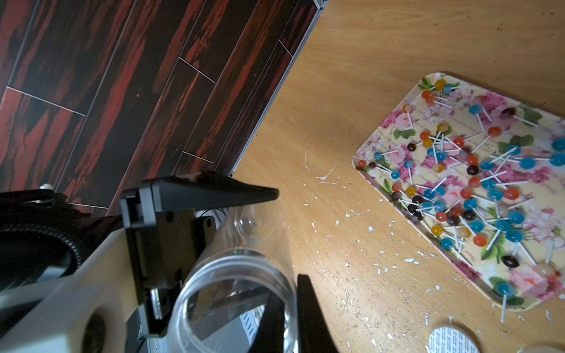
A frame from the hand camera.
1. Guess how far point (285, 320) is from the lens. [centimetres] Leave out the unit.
7.8
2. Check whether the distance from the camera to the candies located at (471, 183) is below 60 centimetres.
yes
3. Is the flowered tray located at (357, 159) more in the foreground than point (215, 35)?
yes
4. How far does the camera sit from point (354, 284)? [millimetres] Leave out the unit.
360
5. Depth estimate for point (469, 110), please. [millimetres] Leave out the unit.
318
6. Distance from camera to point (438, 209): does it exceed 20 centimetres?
yes
